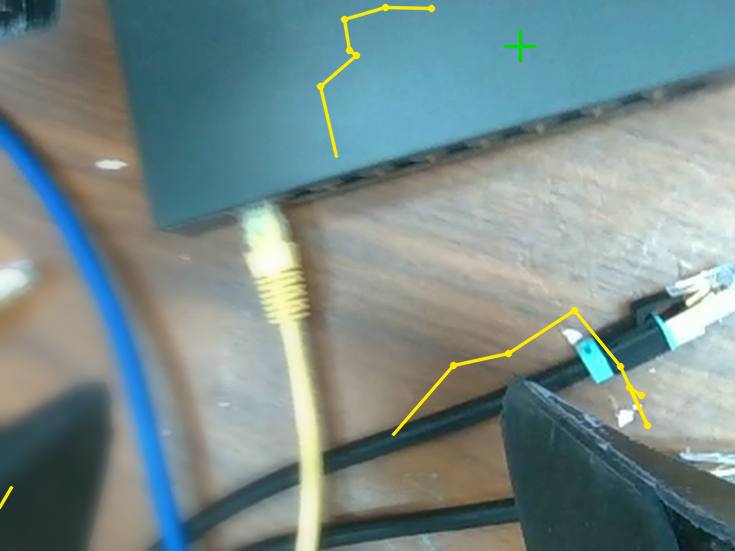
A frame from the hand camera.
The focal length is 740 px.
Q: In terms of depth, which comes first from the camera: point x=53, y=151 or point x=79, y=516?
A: point x=79, y=516
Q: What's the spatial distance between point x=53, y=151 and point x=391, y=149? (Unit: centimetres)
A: 12.1
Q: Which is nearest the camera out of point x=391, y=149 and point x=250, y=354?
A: point x=391, y=149
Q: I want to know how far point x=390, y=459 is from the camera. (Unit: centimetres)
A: 21.6
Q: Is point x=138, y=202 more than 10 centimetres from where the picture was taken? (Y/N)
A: Y.
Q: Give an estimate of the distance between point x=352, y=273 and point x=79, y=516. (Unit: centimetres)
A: 11.3
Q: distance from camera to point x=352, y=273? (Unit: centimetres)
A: 21.9
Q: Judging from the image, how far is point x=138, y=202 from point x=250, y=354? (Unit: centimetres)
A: 6.2
